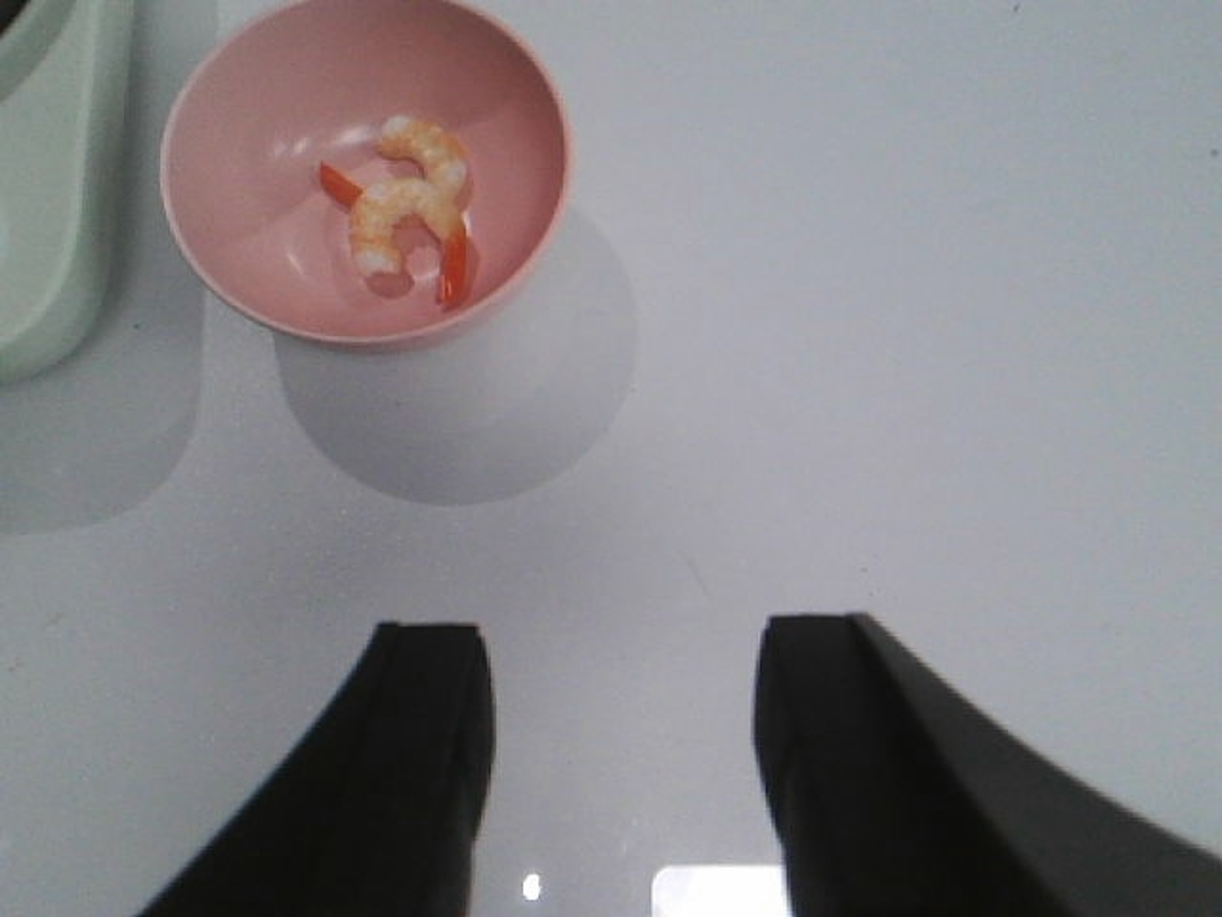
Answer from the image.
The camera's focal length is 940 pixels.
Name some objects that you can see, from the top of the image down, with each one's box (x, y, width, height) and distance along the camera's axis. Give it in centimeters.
pink bowl: [160, 0, 411, 348]; 34.3 cm
light green container: [0, 0, 134, 384]; 31.6 cm
shrimp: [376, 115, 94, 84]; 35.6 cm
shrimp: [349, 178, 117, 126]; 34.7 cm

